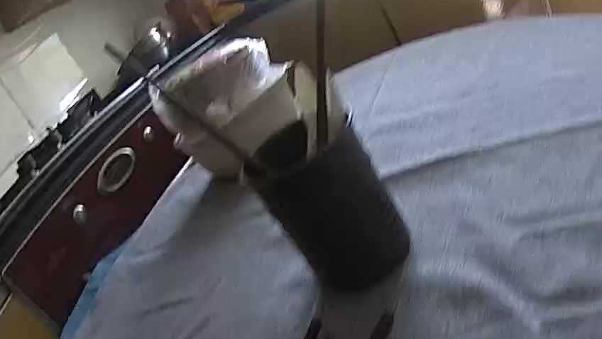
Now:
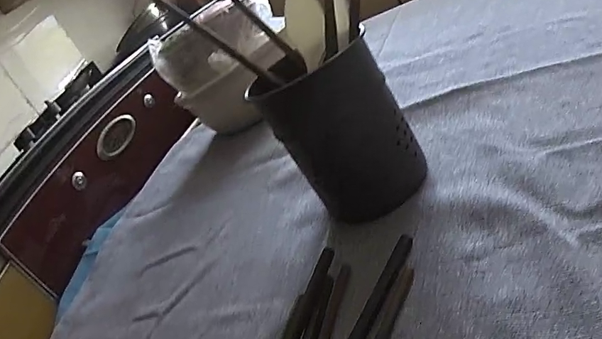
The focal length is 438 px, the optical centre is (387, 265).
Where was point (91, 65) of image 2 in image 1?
[93, 92]
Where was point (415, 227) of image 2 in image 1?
[396, 302]
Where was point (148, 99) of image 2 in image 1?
[147, 132]
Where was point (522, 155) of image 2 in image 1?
[498, 235]
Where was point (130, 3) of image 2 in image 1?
[132, 25]
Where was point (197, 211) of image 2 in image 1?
[195, 259]
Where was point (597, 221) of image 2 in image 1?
[561, 307]
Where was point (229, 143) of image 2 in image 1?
[225, 188]
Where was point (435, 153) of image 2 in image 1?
[418, 224]
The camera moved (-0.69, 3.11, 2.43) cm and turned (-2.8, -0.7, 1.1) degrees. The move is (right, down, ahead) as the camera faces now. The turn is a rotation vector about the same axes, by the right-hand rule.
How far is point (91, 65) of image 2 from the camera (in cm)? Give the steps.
In image 1: (93, 92)
Lens distortion: too large to triangulate
Depth ~ 80.1 cm
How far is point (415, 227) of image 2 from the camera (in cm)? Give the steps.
In image 1: (396, 302)
Lens distortion: small
Without the rotation = (396, 302) rotated by (2.8, 0.7, -1.1) degrees = (402, 280)
Shift in y = 280 - 227 = 53 px
Pixels from centre = 280 - 265 = 15 px
Depth = (focal length * move down - pixels from centre * move ahead) / shift = (438 * 3.11 - 15 * 2.43) / 53 = (1362.18 - 36.45) / 53 = 1325.73 / 53 = 25.0 cm
